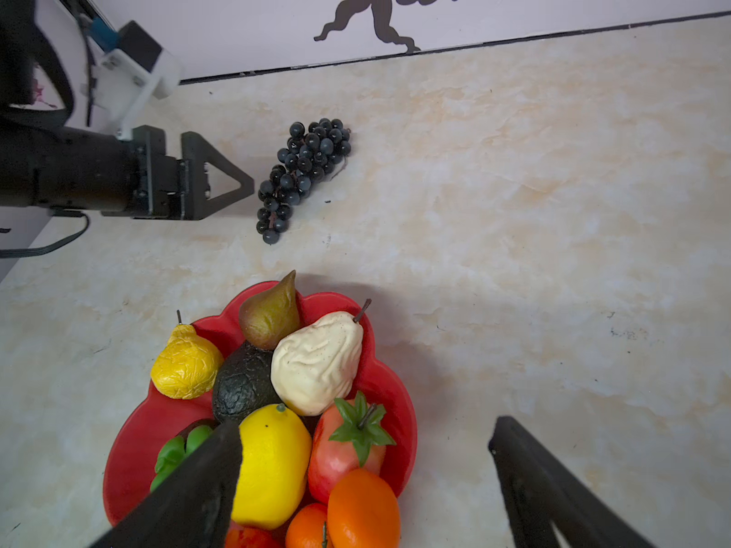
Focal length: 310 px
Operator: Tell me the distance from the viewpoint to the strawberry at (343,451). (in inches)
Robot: Approx. 8.2 inches
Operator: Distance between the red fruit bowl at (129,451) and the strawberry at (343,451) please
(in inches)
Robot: Approx. 7.8 inches
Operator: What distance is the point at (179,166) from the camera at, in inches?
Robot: Approx. 10.0 inches
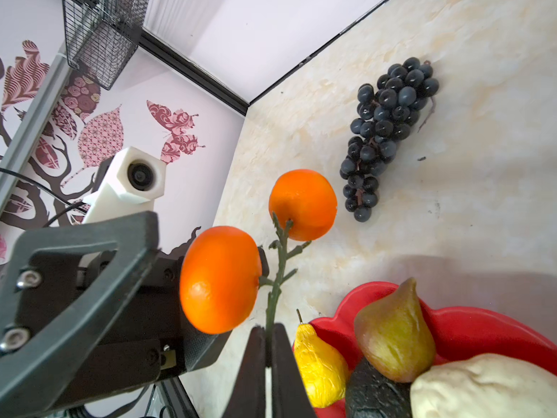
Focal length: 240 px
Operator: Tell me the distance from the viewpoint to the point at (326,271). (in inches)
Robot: Approx. 12.7 inches
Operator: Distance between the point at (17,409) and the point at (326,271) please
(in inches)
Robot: Approx. 11.2 inches
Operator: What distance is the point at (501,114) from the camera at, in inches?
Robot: Approx. 8.9 inches
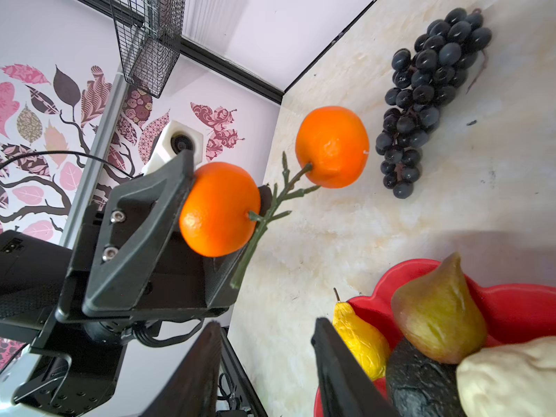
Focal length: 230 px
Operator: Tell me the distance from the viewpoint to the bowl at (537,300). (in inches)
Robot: Approx. 5.4 inches
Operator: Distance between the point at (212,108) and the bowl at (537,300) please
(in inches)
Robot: Approx. 29.9 inches
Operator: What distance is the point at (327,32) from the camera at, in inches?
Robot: Approx. 21.7 inches
